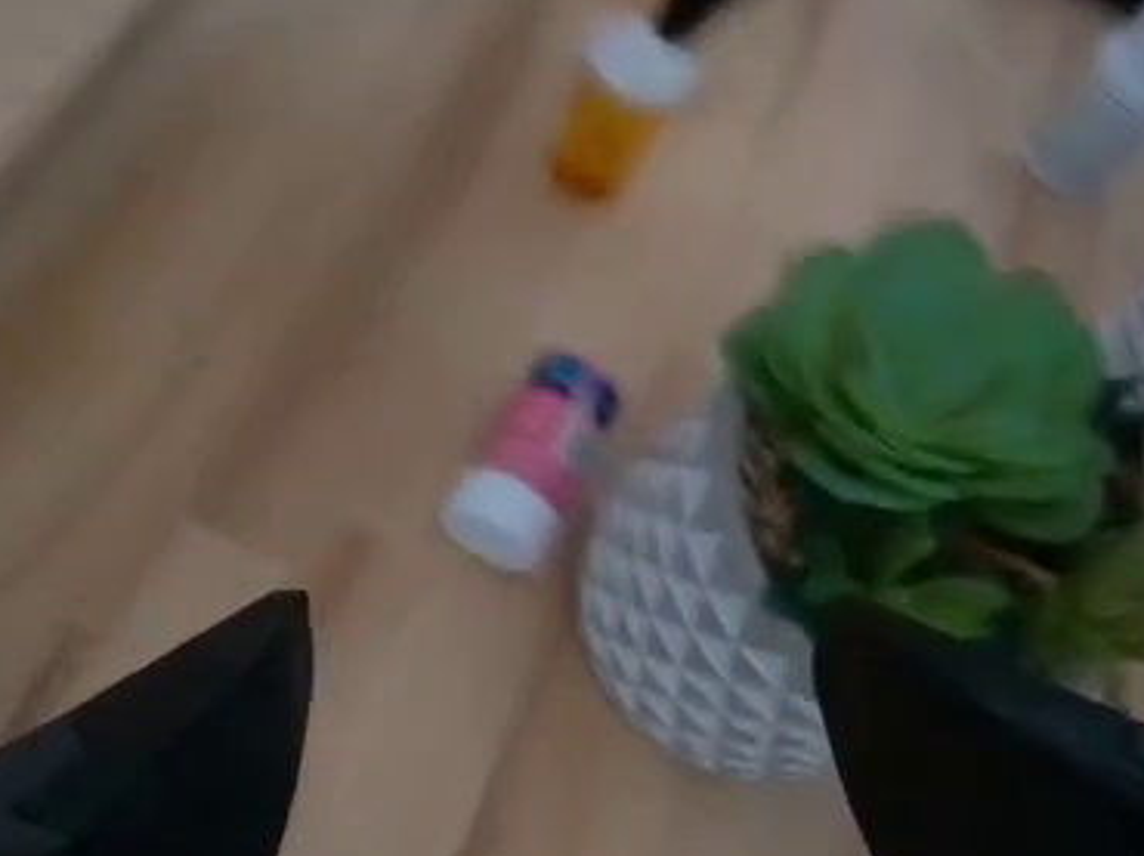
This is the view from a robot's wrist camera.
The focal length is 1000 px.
### Determine the physical width of the white cap at (499, 517).
3.8 cm

